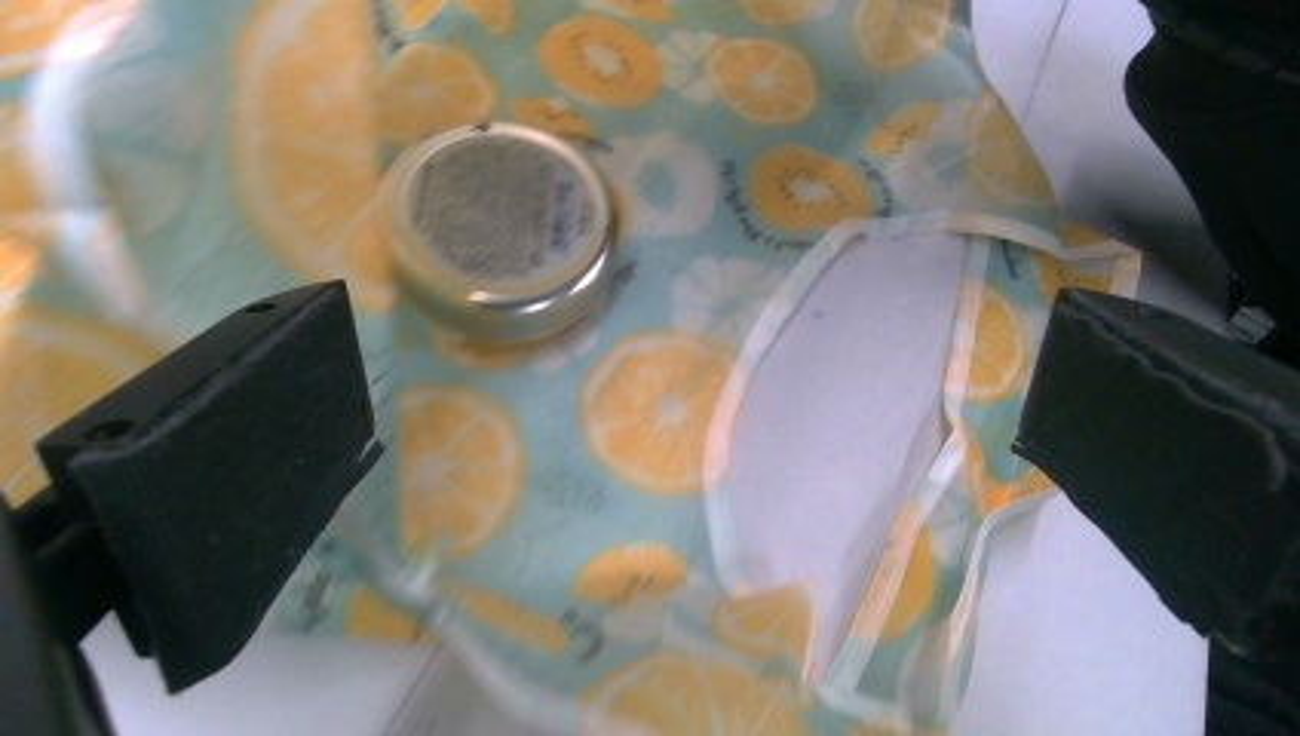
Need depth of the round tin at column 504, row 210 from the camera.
19.0 cm

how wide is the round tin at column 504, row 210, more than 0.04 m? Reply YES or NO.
YES

